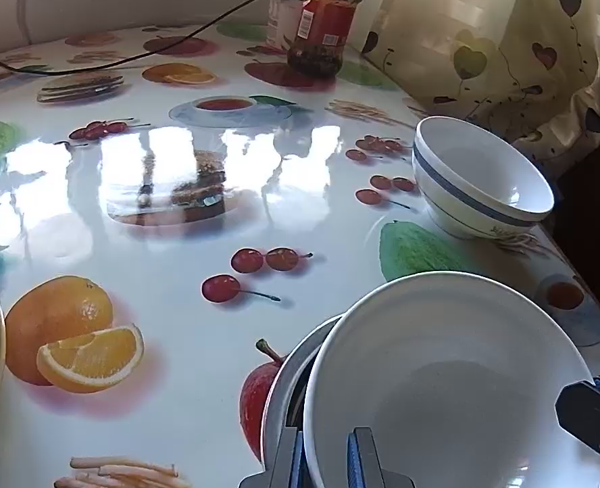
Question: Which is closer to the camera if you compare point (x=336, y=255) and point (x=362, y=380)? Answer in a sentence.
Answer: Point (x=362, y=380) sits closer.

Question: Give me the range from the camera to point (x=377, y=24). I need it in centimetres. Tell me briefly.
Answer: Estimated at 57.6 cm.

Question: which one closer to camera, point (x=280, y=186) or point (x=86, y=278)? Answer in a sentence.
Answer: I'd say point (x=86, y=278).

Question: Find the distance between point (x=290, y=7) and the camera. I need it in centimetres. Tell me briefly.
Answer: Looks like 45.8 cm.

